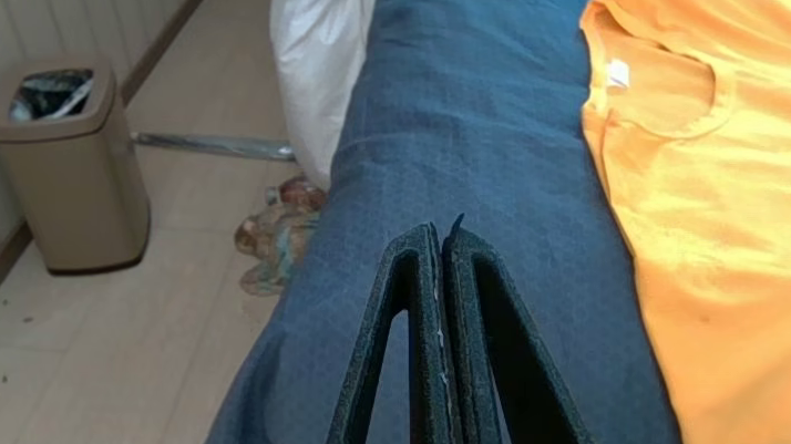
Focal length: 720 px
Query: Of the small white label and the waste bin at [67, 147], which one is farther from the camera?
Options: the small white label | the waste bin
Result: the waste bin
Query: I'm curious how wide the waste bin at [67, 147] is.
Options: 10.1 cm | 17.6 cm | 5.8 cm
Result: 17.6 cm
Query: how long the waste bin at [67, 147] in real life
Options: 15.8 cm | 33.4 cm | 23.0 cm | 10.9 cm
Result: 33.4 cm
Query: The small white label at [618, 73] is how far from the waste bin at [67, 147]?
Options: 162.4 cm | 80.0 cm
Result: 80.0 cm
